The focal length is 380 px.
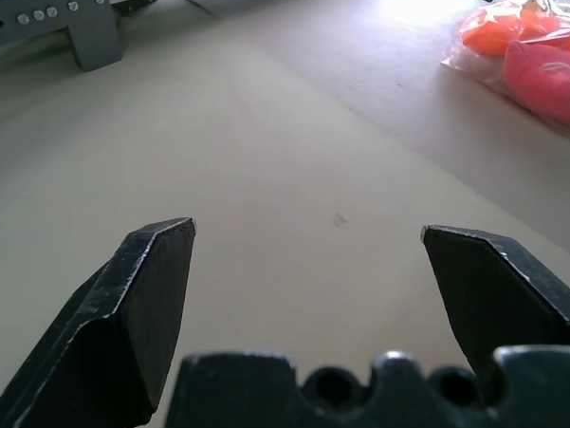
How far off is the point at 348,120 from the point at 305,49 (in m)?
0.124

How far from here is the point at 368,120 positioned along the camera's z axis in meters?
0.337

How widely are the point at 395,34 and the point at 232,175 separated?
1.048 ft

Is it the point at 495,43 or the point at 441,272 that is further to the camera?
the point at 495,43

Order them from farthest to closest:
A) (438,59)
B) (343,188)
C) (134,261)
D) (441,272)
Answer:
(438,59) > (343,188) > (441,272) > (134,261)

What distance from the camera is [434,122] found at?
347 millimetres

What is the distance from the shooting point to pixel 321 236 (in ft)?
0.796

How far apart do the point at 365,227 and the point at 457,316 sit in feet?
0.550

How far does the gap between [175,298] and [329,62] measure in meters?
0.366

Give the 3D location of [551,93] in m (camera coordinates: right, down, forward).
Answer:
(0.243, -0.110, 0.339)

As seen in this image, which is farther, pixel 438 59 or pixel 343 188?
pixel 438 59

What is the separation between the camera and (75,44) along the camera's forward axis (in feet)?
1.002

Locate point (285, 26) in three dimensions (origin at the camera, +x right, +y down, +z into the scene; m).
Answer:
(0.001, -0.219, 0.435)

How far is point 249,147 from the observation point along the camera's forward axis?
29.2cm

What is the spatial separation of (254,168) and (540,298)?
231 mm

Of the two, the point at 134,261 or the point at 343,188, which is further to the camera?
the point at 343,188

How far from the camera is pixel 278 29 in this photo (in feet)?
1.401

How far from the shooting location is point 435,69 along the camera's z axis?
413 mm

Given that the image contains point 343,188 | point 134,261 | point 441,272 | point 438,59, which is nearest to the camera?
point 134,261

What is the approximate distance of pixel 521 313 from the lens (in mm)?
65

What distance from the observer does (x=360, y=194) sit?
0.274 meters

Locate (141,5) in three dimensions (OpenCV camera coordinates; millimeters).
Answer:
(-158, -230, 409)
